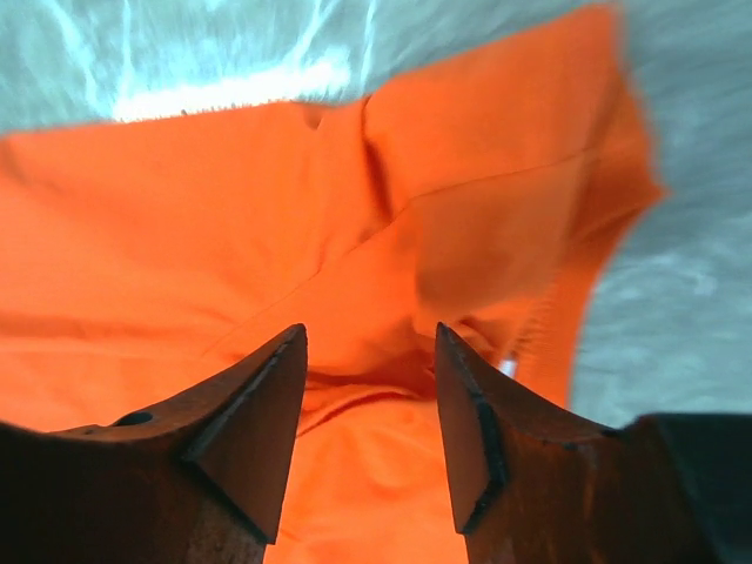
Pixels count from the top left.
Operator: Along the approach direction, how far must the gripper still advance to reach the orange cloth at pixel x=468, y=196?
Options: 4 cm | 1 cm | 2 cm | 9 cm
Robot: 4 cm
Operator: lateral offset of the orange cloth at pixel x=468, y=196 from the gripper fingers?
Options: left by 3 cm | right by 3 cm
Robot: right by 3 cm
